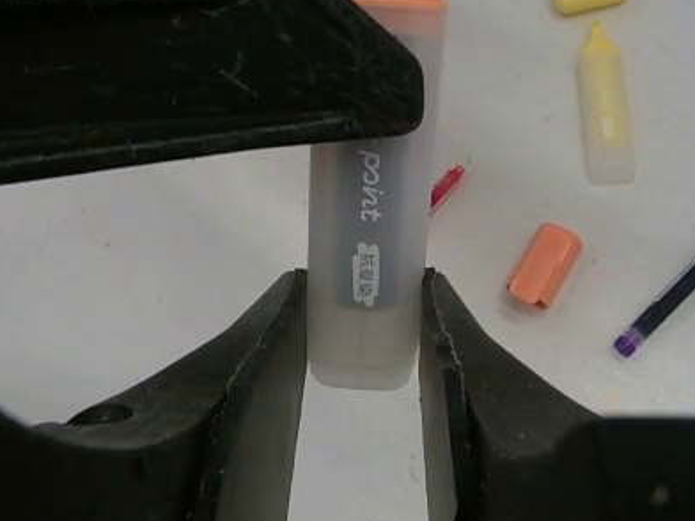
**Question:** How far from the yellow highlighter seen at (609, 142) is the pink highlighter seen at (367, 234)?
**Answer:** 26.4 cm

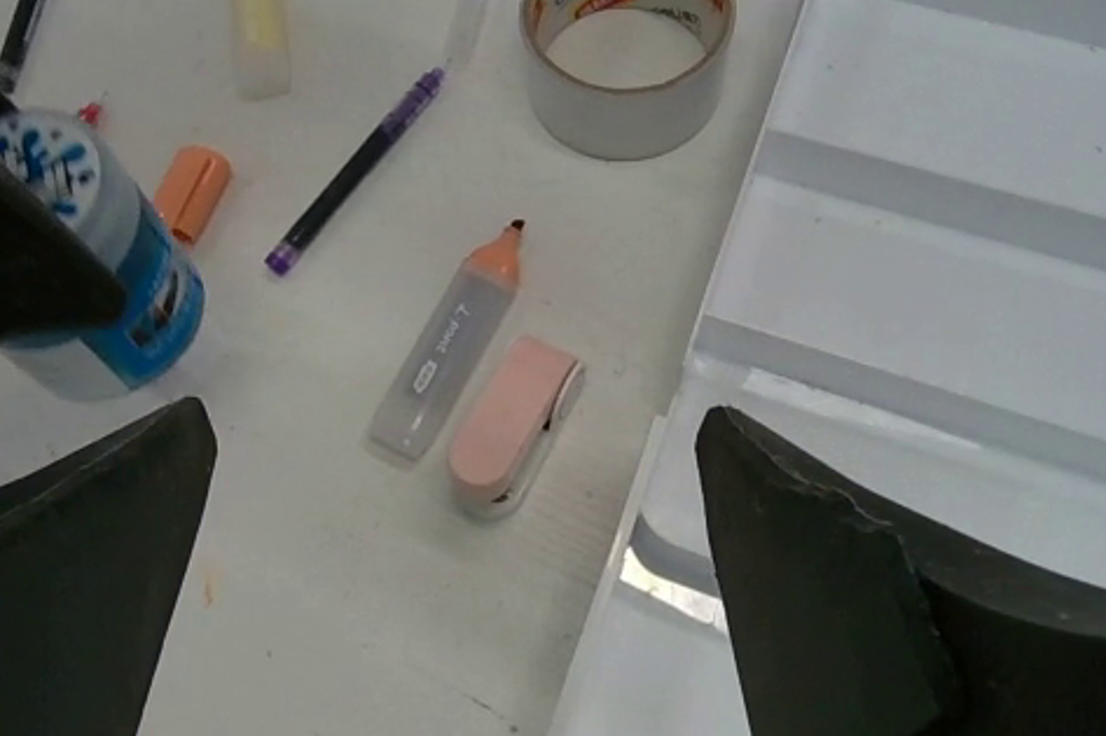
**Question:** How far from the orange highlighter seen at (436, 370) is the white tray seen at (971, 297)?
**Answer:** 20.2 cm

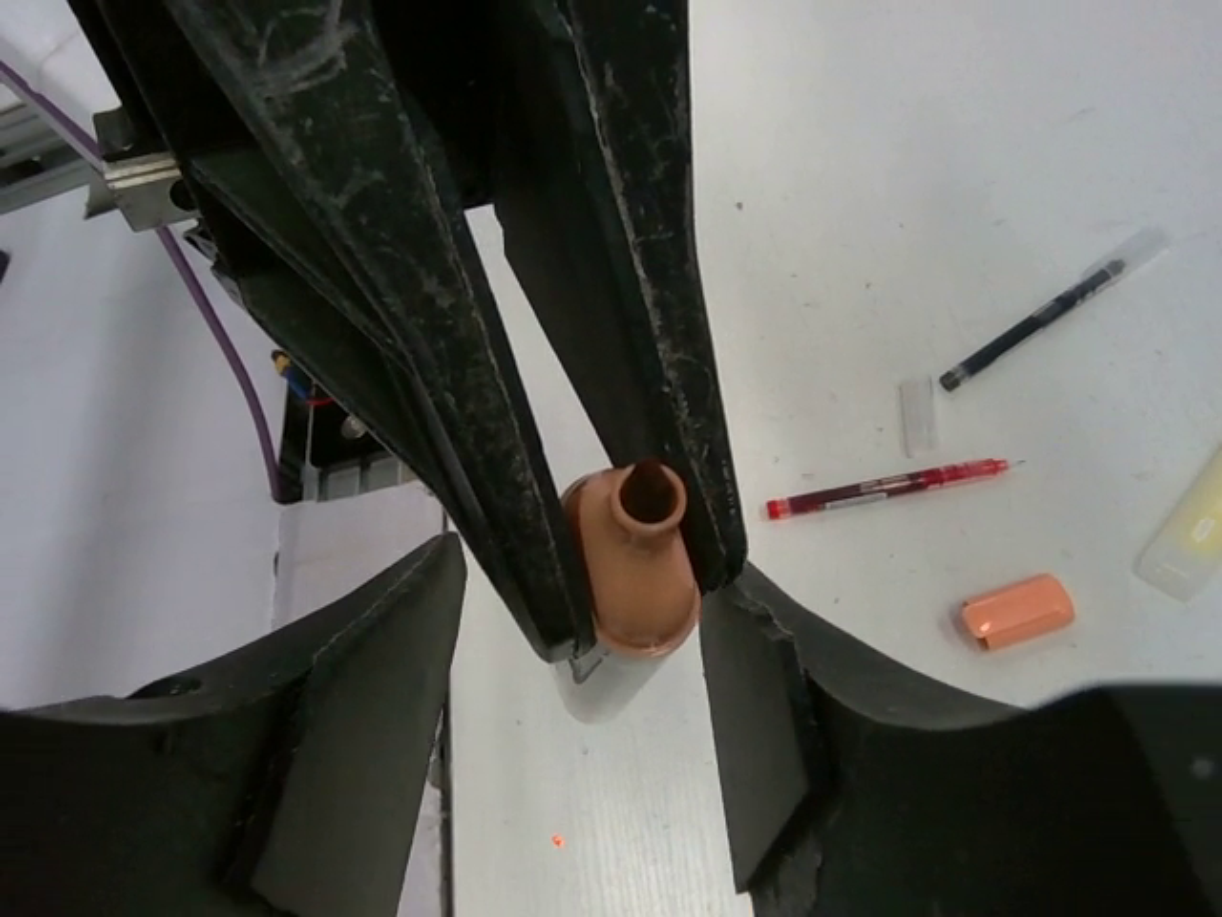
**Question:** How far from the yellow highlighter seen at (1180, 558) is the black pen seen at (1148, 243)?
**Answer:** 18.2 cm

